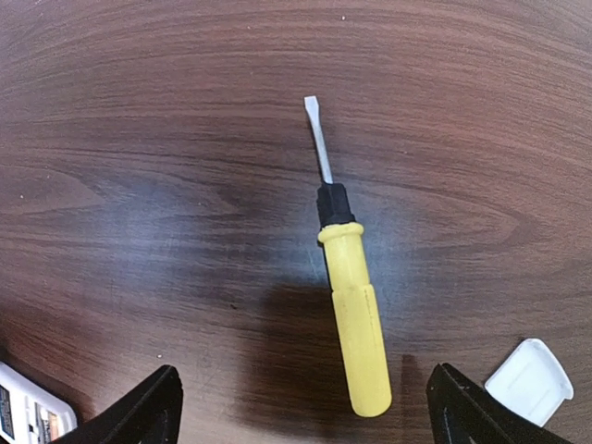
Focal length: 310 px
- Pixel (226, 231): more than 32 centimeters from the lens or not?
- No.
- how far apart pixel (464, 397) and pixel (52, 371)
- About 21.0 centimeters.
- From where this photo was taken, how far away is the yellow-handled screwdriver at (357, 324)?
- About 11.5 centimeters.
